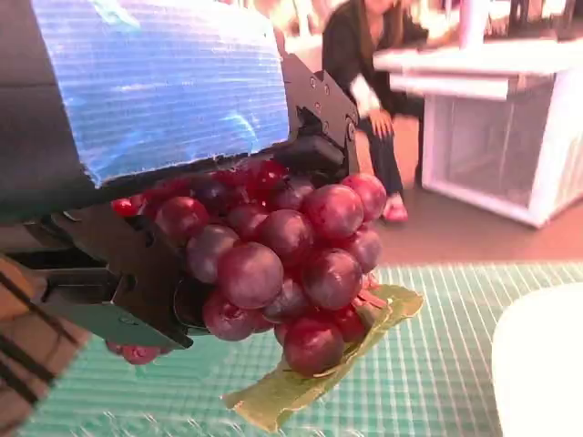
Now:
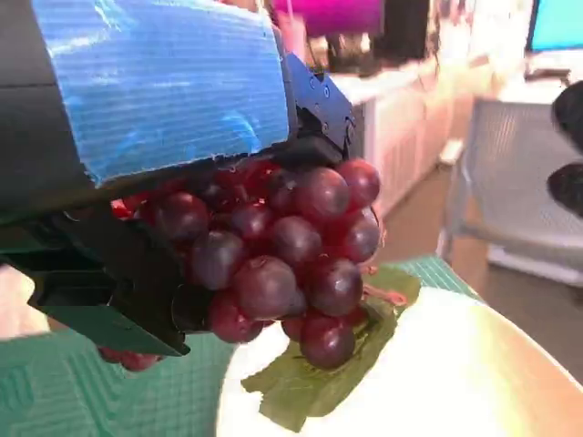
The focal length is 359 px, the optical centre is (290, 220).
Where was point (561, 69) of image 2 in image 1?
out of view
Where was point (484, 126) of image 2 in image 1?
out of view
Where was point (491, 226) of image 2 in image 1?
out of view
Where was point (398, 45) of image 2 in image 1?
out of view
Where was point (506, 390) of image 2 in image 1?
out of view
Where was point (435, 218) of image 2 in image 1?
out of view
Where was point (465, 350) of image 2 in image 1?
out of view
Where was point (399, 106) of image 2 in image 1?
out of view
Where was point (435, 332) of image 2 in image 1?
out of view
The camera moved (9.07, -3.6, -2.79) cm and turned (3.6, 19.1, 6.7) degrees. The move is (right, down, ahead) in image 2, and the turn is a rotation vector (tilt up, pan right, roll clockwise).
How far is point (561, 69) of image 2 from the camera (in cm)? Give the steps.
Same point in image 1: out of view, so can't triangulate
Depth by eye: about 120.1 cm
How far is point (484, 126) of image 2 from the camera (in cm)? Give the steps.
Same point in image 1: out of view, so can't triangulate
Depth by eye: about 88.2 cm
